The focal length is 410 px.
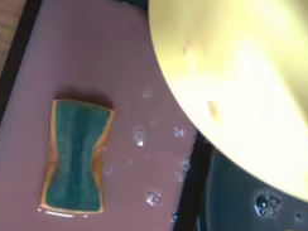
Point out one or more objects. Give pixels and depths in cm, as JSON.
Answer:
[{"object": "green-and-orange sponge", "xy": [76, 156], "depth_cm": 33.9}, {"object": "small brown tray", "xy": [14, 193], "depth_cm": 33.9}]

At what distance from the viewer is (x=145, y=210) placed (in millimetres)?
366

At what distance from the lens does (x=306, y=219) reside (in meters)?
0.40

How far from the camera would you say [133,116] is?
375mm

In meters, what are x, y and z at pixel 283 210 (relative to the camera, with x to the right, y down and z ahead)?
(0.118, 0.087, 0.397)

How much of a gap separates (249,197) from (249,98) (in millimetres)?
194

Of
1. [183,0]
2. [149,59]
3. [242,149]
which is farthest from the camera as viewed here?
[149,59]

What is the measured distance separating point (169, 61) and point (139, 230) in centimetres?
19.5

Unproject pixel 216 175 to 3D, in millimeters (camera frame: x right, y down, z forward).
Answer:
(54, 54, 378)

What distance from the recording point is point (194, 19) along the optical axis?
205 mm

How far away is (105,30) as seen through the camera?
378 millimetres

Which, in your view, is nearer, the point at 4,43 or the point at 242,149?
the point at 242,149

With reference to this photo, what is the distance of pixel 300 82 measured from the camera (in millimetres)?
211

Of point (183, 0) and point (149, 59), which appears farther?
point (149, 59)

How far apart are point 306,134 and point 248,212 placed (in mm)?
186

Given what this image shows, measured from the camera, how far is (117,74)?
1.235 ft

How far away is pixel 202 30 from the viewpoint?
20.8 centimetres

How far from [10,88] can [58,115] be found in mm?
51
